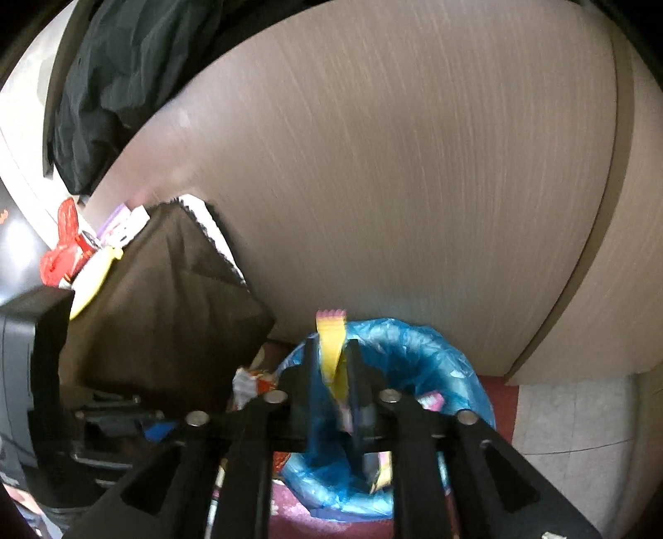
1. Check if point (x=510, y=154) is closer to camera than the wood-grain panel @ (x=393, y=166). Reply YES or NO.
YES
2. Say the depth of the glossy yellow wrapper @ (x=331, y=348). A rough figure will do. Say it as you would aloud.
twelve centimetres
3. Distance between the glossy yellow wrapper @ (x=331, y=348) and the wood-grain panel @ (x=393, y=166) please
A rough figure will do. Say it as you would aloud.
eleven centimetres
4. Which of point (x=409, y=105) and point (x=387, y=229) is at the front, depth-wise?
point (x=409, y=105)
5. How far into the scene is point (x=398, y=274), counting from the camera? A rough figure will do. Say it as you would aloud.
twenty-three centimetres
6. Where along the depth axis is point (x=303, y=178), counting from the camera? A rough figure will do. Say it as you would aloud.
seventeen centimetres
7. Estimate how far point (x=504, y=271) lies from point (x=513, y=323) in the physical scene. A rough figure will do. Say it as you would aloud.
nine centimetres
